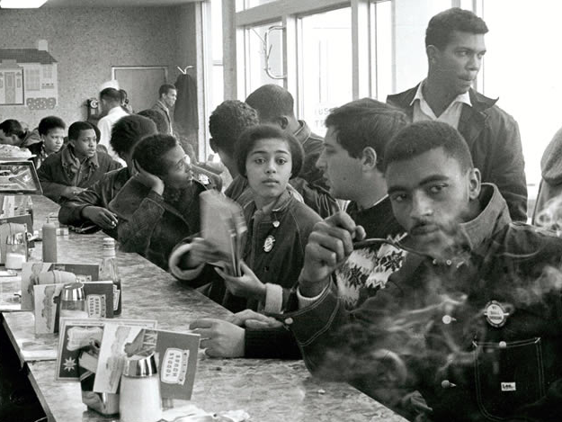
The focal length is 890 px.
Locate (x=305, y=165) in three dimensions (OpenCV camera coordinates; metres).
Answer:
(0.08, -0.14, 2.81)

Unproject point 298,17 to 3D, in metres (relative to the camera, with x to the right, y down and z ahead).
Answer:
(0.06, -0.63, 2.91)

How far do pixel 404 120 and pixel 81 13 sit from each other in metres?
1.14

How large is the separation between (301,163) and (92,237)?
6.02 feet

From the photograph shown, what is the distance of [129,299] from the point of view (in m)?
3.06

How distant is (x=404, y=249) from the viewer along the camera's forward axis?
248cm

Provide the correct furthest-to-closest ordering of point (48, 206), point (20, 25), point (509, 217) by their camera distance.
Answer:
point (48, 206), point (20, 25), point (509, 217)

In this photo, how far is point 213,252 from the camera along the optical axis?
3119 millimetres

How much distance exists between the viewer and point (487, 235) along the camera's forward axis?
2.46 meters

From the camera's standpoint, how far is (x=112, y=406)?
6.41 feet

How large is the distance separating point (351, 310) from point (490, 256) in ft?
1.35

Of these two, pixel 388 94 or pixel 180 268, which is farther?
pixel 180 268

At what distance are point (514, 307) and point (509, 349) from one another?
4.5 inches

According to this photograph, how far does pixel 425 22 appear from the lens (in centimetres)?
263

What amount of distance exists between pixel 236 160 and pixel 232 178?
0.07 meters

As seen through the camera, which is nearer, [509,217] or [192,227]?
[509,217]

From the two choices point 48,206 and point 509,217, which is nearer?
point 509,217

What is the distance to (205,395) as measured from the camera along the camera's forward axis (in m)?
2.10

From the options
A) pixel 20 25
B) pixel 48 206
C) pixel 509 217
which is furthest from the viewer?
pixel 48 206

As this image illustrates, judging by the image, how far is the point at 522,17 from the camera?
2.54 metres

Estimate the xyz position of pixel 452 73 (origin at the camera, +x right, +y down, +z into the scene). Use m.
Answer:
(0.51, -0.41, 2.64)

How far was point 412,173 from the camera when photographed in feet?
8.17

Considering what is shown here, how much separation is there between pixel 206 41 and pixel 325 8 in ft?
1.81
